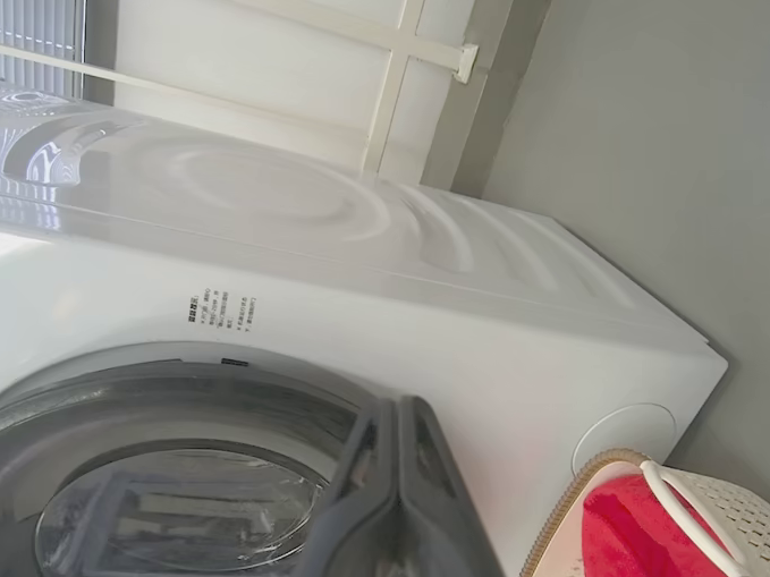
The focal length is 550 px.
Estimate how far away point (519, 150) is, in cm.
103.4
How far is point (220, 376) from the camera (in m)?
0.385
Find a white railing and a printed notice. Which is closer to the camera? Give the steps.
White railing: pixel (372, 33), depth ≈ 107.3 cm
Printed notice: pixel (221, 311), depth ≈ 40.3 cm
Comparison: 40.3 < 107.3
Closer: printed notice
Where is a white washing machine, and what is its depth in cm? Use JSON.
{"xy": [79, 305], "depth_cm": 39.0}
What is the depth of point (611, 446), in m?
0.523
